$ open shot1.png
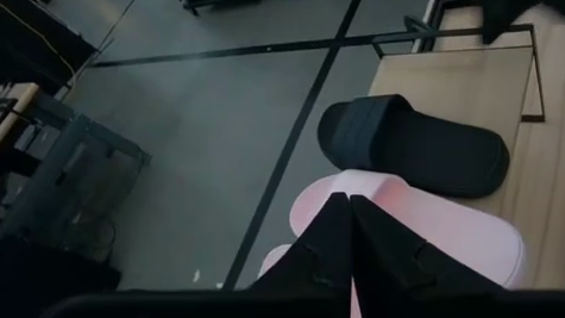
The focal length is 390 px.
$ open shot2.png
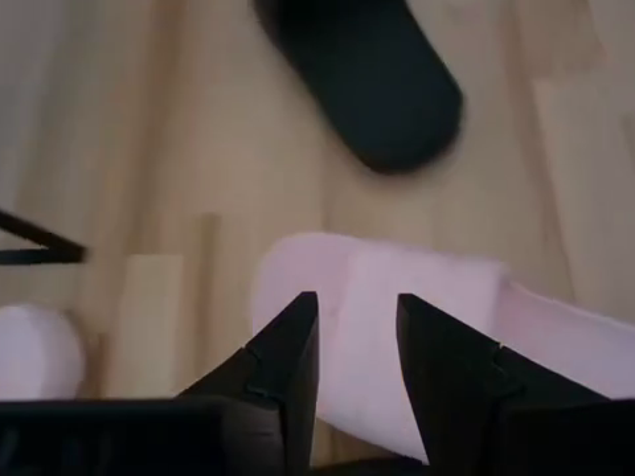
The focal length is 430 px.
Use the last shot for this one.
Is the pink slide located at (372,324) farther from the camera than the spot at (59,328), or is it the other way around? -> Between the pink slide located at (372,324) and the spot at (59,328), the more distant from the lens is the spot at (59,328).
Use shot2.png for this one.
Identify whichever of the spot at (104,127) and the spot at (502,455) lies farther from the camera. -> Between the spot at (104,127) and the spot at (502,455), the more distant from the lens is the spot at (104,127).
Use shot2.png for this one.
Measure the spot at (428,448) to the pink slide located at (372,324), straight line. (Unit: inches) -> Going straight from the spot at (428,448) to the pink slide located at (372,324) covers 5 inches.
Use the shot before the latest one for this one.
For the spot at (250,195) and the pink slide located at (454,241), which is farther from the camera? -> Between the spot at (250,195) and the pink slide located at (454,241), the more distant from the lens is the spot at (250,195).
